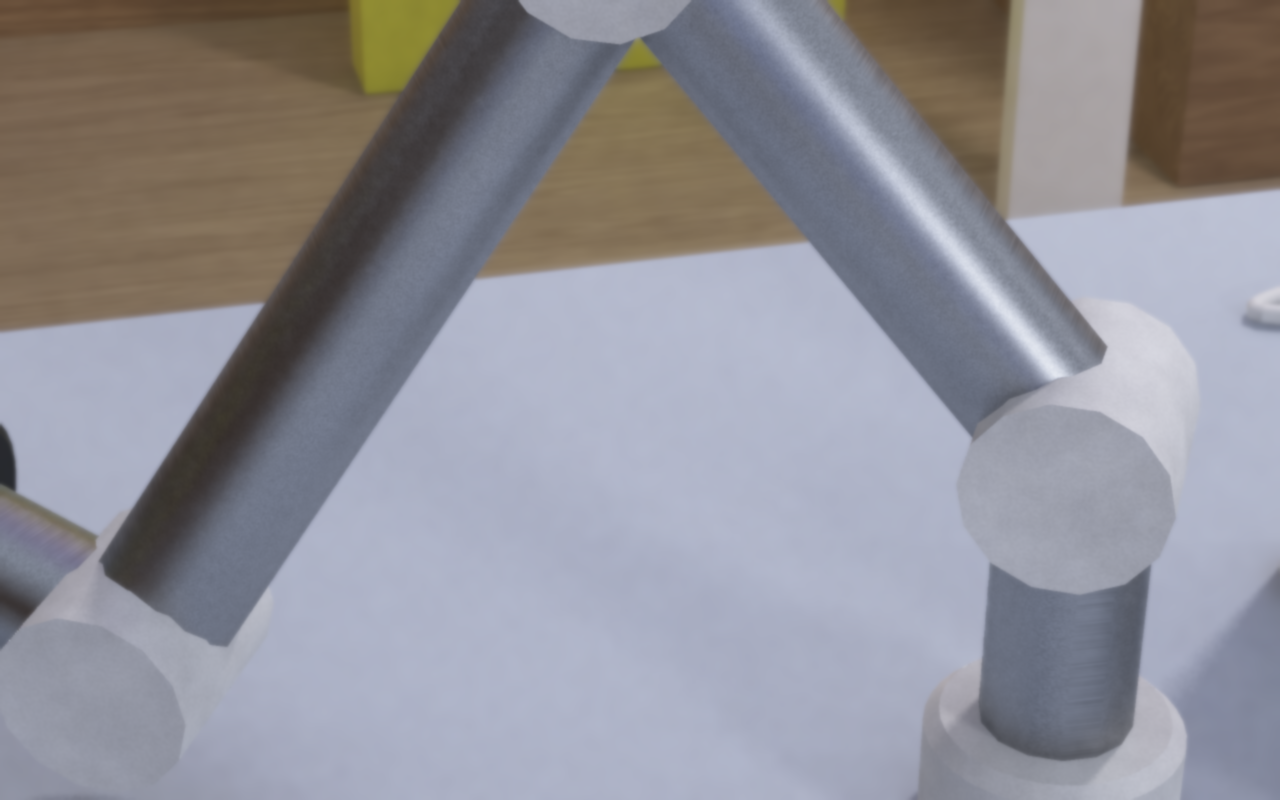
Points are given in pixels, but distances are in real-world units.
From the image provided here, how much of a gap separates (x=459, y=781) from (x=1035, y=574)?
0.581 feet

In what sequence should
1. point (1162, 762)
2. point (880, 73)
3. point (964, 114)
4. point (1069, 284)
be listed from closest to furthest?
point (880, 73), point (1162, 762), point (1069, 284), point (964, 114)

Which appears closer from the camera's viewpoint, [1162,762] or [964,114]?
[1162,762]

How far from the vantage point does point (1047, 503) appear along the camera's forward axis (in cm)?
64.7

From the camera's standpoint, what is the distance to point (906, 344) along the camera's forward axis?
65.1cm

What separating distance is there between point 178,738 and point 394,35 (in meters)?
2.369

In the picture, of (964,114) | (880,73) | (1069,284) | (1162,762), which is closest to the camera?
(880,73)

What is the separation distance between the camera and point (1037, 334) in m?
0.643

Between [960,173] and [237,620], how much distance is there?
0.212 metres

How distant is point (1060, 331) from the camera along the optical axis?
0.647m

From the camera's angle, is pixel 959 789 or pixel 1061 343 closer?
pixel 1061 343

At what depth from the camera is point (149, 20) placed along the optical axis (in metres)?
3.186

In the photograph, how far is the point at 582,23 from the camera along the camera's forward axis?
62.0cm

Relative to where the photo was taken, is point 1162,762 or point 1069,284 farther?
point 1069,284

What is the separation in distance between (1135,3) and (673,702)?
1975mm

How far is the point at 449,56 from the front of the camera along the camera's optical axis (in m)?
0.634

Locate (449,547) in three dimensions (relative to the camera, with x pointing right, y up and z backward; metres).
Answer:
(-0.059, -0.045, -0.842)

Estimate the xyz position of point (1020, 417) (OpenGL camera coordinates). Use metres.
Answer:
(0.089, -0.004, -0.638)

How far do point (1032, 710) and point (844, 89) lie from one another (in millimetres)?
168

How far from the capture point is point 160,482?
0.677 metres

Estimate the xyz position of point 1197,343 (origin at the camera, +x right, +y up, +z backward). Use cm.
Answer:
(19.5, 2.0, -95.8)

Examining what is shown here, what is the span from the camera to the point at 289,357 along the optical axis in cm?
65.5

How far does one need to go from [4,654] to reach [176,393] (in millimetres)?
256
